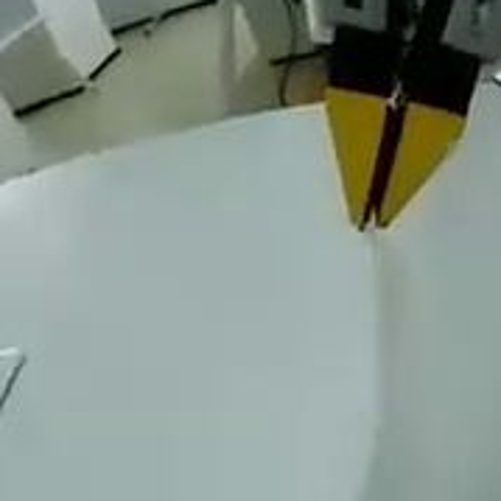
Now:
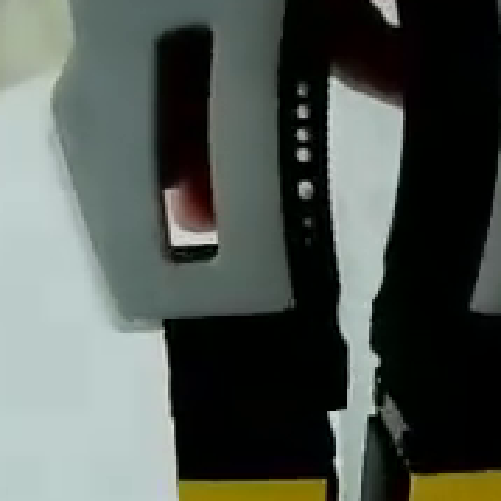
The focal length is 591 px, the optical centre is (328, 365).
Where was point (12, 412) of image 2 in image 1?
[77, 448]
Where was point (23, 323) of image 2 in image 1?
[100, 366]
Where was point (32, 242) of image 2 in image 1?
[118, 292]
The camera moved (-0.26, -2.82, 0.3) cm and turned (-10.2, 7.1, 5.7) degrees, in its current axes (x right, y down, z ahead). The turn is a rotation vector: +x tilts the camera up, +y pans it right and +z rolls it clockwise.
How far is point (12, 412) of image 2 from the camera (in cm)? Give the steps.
Match in image 1: (77, 448)
Lens distortion: too large to triangulate
Estimated depth ~ 47.3 cm
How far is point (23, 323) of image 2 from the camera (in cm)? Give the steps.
Match in image 1: (100, 366)
Lens distortion: too large to triangulate
Estimated depth ~ 51.8 cm
